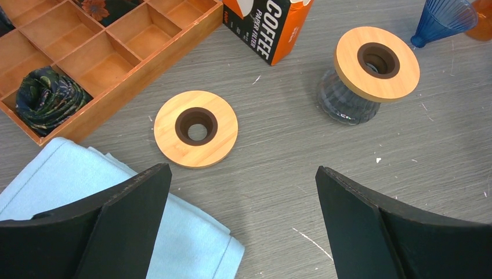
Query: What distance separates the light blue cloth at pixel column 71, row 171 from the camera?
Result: 11.4 inches
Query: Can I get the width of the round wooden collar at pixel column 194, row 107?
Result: 4.7 inches
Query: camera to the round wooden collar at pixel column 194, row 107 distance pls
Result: 14.6 inches
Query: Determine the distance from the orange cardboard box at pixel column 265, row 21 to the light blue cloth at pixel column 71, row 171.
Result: 13.1 inches
